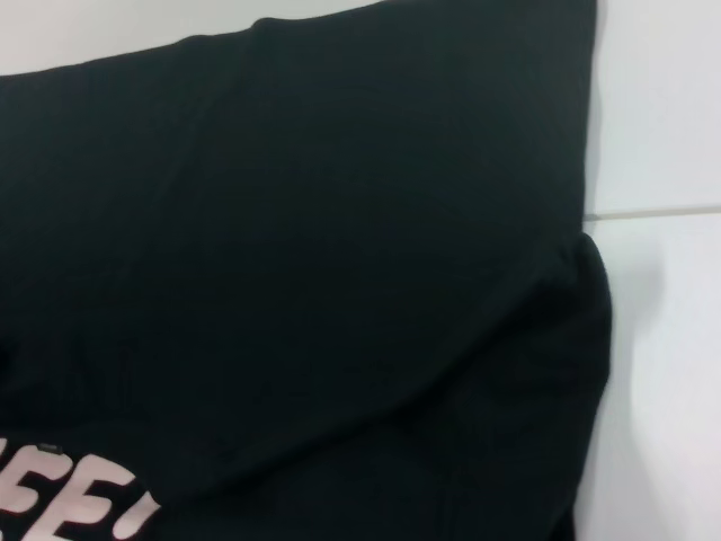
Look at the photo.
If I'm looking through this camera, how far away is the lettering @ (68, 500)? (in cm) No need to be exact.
Close to 29 cm.
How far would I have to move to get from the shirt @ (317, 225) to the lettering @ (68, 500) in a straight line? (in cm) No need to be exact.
Approximately 17 cm.
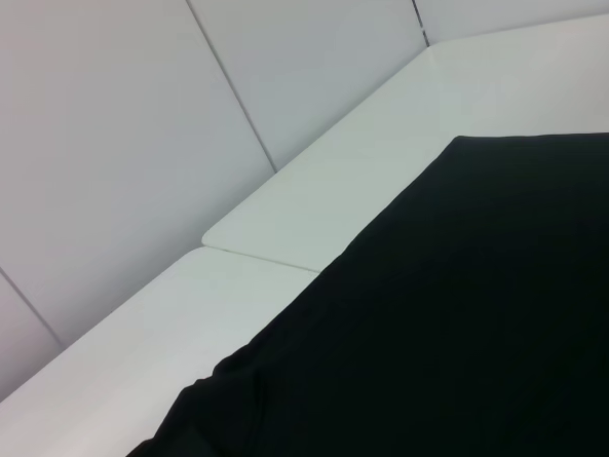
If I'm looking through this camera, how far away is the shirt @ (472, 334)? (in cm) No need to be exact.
Close to 47 cm.
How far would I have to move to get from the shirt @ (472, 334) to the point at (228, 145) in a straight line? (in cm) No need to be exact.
Approximately 53 cm.
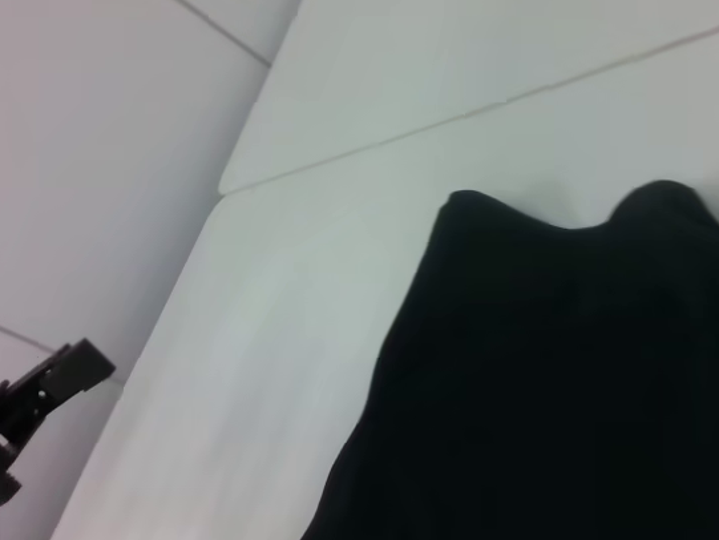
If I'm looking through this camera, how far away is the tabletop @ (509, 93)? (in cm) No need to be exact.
Close to 50 cm.
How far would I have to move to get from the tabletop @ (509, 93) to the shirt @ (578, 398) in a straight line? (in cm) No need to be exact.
Approximately 23 cm.
